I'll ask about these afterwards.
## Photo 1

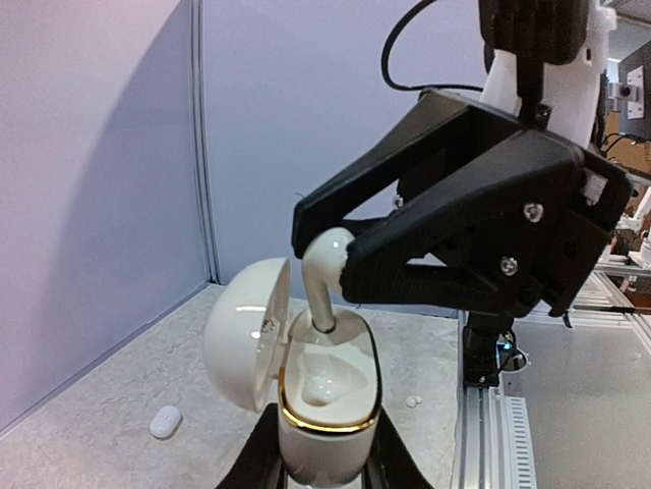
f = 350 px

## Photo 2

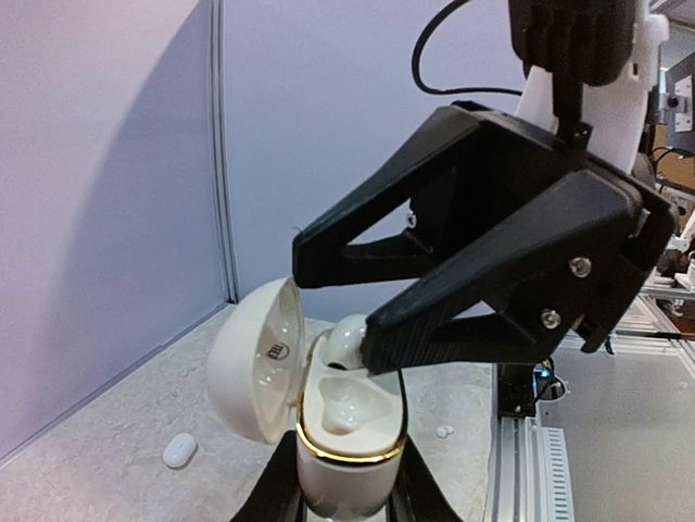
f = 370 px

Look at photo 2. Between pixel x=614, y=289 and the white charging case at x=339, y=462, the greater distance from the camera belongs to pixel x=614, y=289.
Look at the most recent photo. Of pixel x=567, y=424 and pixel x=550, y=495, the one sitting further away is pixel x=567, y=424.
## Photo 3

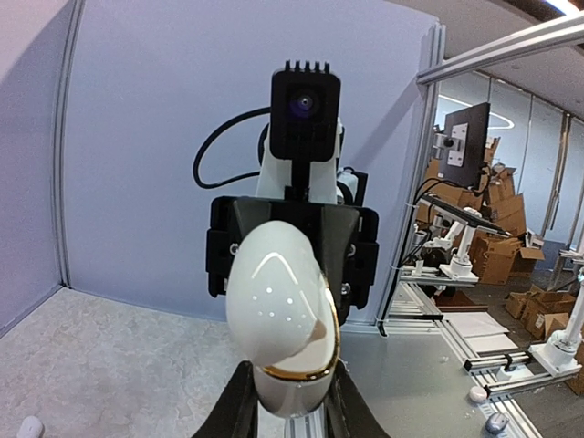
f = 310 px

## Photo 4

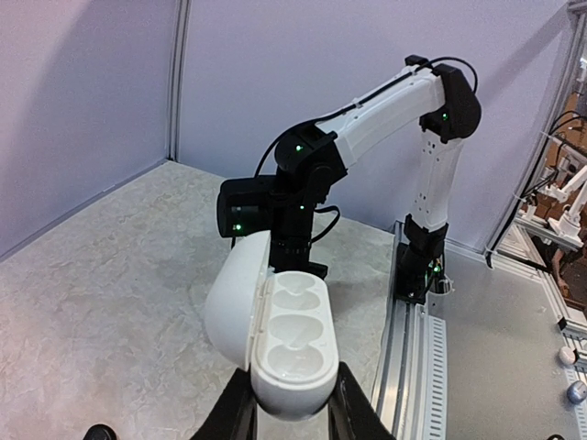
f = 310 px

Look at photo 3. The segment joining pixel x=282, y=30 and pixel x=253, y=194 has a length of 433mm.
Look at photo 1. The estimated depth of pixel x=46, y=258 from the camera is 525mm.
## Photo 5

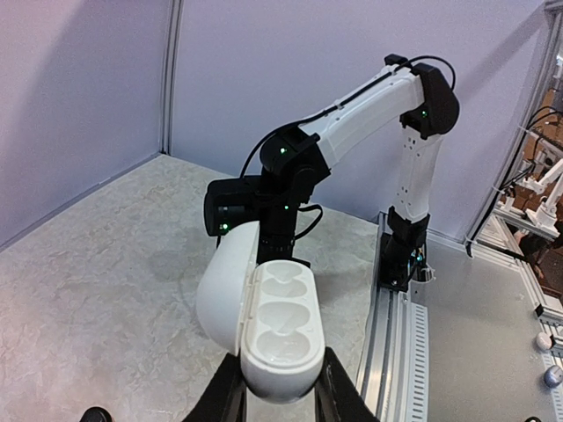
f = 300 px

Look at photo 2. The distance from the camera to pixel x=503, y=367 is 647mm.
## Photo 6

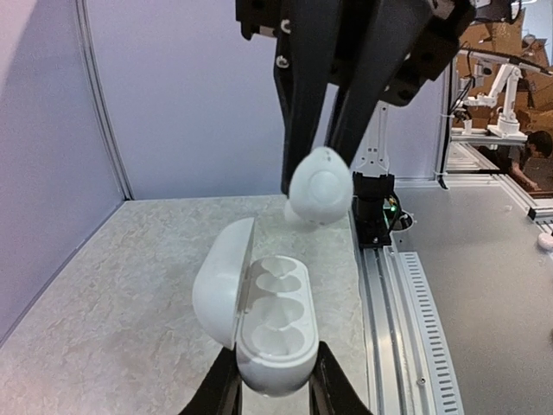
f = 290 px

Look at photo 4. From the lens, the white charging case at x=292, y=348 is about 79mm away.
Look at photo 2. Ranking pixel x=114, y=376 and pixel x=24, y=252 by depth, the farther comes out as pixel x=114, y=376.
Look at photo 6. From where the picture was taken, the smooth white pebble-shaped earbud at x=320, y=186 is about 71mm away.
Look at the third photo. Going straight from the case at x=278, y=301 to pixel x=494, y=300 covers 3701mm.
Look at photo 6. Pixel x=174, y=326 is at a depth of 454mm.
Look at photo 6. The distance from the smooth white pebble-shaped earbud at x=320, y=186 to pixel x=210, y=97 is 777mm.
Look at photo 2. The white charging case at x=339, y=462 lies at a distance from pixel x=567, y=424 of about 646mm.
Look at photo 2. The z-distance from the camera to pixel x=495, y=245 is 83mm.
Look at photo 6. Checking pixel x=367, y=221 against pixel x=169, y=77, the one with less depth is pixel x=367, y=221.
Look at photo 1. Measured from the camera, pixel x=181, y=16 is 776mm away.
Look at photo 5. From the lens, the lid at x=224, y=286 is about 79mm away.
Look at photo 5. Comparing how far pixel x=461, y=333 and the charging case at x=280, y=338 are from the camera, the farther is pixel x=461, y=333.
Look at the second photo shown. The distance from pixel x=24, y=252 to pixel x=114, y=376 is 337mm.
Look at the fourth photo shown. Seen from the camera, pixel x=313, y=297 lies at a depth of 99mm.
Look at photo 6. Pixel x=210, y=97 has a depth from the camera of 767mm.
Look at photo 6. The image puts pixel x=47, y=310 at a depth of 483mm.
